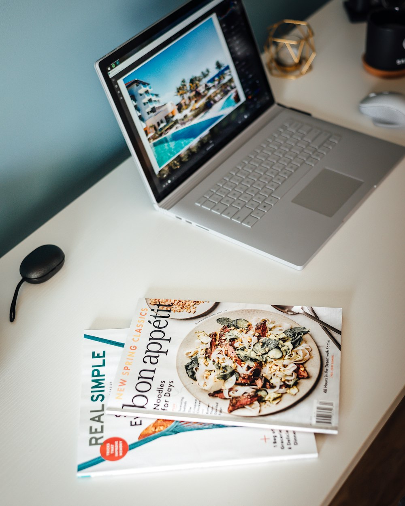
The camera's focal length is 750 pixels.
If I drew a straight line from the point at (133, 231) to the laptop keyboard @ (268, 172), how long would it be in meters? Leave out the unit. 0.24
The point at (320, 115) to the point at (239, 92), how far in meters? Leave out the unit. 0.17
What's the camera's distance to the point at (129, 22) in meters? Leave out the unit. 1.23
What's the camera depth reading for the laptop keyboard in meters? Leave out the unit. 1.20
Is the point at (320, 115) less than 0.8 metres out from the lens? Write 1 for yes and 0 for no. 0
What's the depth to the point at (239, 92) in meters? Leave out the unit. 1.26
Camera distance of the point at (133, 231) in meters? Leave out the unit. 1.16
